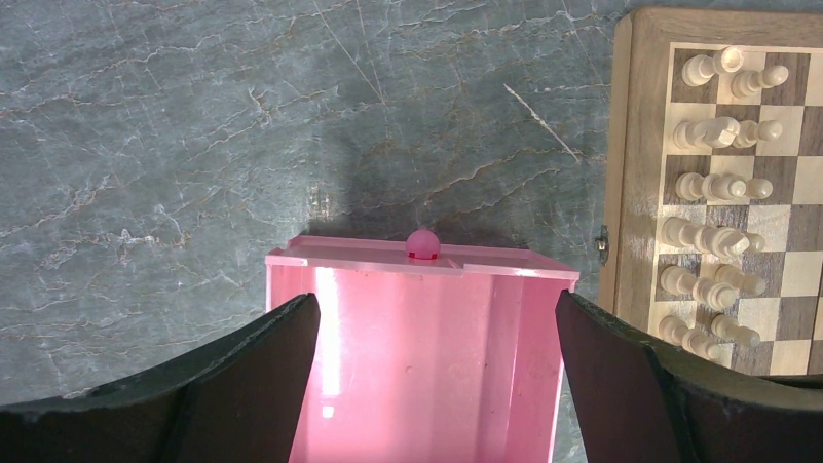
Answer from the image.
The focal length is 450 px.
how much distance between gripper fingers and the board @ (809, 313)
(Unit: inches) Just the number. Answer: 11.5
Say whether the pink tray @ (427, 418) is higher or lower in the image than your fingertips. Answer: lower
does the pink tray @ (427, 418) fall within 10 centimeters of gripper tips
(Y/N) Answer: N
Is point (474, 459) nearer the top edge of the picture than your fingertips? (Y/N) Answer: N
